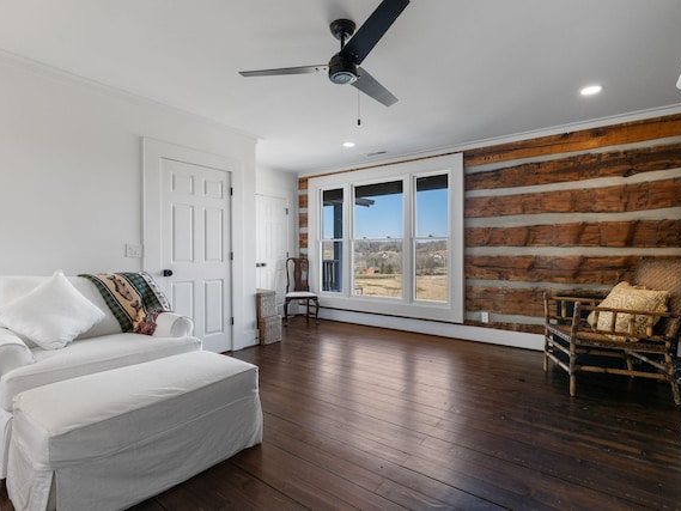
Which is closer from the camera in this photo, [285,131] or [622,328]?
[622,328]

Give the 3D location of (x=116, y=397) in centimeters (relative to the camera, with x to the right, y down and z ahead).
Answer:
(-102, 65, 162)

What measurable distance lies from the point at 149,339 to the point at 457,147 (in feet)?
13.5

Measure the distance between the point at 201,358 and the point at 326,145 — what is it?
330 cm

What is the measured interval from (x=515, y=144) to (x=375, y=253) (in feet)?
7.85

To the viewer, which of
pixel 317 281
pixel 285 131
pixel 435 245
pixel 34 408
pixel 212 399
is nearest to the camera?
pixel 34 408

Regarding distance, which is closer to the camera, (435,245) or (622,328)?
(622,328)

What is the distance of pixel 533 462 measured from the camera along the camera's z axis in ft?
6.33

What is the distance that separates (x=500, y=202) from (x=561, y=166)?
723 millimetres

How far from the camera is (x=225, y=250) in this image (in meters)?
4.00

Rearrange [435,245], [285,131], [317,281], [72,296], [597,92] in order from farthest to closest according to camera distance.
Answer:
[317,281], [435,245], [285,131], [597,92], [72,296]

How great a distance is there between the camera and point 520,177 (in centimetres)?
421

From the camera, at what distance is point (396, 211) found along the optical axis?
5.28 meters

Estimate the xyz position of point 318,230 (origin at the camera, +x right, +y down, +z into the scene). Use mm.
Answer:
(-367, -429, 6035)

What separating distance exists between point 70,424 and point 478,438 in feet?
7.00

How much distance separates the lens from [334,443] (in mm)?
2119

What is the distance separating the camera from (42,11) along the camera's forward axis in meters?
2.07

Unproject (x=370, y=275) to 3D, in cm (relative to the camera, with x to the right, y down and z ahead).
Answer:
(47, 32, 558)

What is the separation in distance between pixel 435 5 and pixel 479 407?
8.70 ft

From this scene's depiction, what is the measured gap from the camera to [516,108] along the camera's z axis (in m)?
3.44

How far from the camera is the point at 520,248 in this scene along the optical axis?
13.8 ft

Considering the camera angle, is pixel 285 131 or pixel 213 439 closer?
pixel 213 439

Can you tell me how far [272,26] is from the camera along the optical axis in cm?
218
